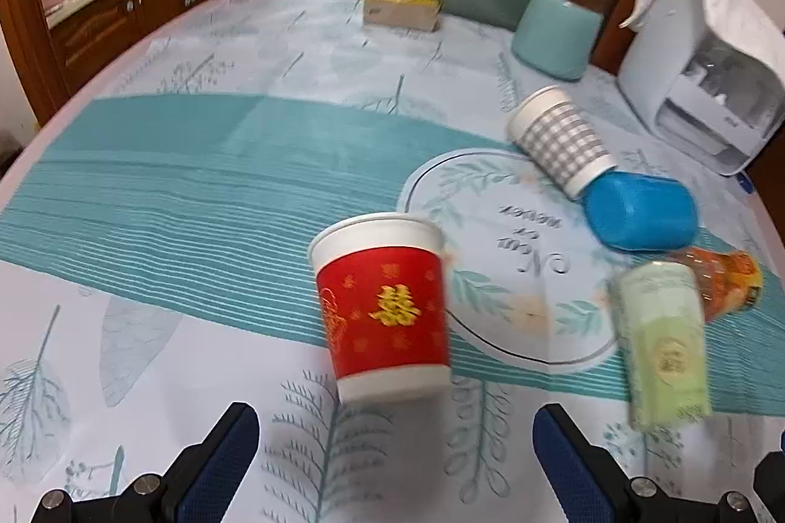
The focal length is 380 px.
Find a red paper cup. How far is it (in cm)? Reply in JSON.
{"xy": [374, 264], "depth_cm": 15.8}
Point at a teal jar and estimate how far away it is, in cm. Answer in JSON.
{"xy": [557, 30], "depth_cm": 35.6}
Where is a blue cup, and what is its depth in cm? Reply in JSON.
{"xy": [631, 211], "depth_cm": 23.5}
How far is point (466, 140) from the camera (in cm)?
30.6
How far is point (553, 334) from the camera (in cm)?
22.8
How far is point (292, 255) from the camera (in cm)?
22.7
